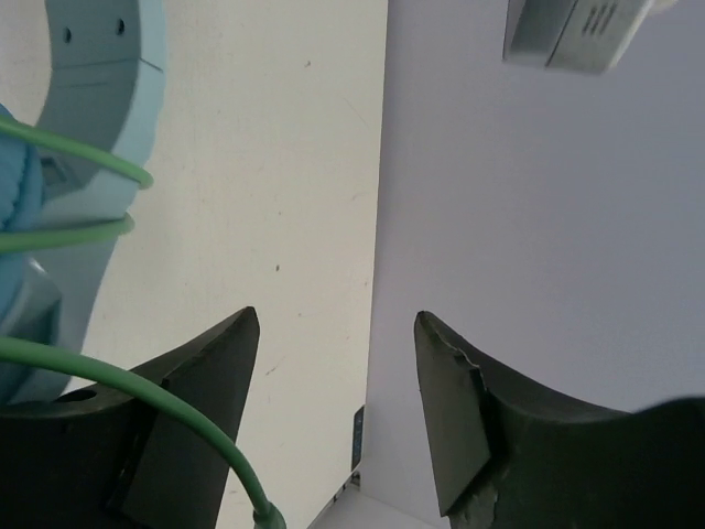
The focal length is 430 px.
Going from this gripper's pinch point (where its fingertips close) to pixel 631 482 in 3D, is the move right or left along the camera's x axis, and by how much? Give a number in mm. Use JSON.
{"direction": "right", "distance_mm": 32}

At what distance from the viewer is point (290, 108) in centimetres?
41.6

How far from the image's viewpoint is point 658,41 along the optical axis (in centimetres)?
42.4

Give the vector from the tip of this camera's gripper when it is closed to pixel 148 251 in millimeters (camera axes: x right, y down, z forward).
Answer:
(-141, -30, 160)

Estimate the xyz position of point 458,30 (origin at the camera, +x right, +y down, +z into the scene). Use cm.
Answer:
(12.7, -28.9, 51.3)

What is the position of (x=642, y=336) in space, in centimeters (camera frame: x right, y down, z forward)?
(33.2, 7.5, 48.9)

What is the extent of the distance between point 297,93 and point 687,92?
0.385 metres

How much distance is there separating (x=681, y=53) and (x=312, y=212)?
39.9cm

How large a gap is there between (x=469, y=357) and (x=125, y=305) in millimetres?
275

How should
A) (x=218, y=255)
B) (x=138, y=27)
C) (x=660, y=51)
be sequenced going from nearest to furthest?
(x=138, y=27), (x=218, y=255), (x=660, y=51)

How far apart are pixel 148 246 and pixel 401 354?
433mm

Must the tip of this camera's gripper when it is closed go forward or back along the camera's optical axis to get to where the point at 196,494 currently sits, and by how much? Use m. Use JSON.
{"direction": "back", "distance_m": 0.058}

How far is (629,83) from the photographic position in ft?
1.452

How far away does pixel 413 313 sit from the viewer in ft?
2.059

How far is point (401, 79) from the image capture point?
560 millimetres

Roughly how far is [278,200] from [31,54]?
224mm

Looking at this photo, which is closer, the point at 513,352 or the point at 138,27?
the point at 138,27

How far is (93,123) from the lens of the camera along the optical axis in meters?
0.103

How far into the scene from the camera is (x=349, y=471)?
0.687 m

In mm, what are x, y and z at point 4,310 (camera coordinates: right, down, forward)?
(-59, 7, 72)

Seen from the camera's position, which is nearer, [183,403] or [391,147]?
[183,403]

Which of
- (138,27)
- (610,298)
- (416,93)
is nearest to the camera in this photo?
(138,27)

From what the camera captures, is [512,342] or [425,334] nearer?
[425,334]

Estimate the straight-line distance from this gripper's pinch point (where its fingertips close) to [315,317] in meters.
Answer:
0.375

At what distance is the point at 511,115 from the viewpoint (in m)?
0.504

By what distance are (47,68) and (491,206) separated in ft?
1.505

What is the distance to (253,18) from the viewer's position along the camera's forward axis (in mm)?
357
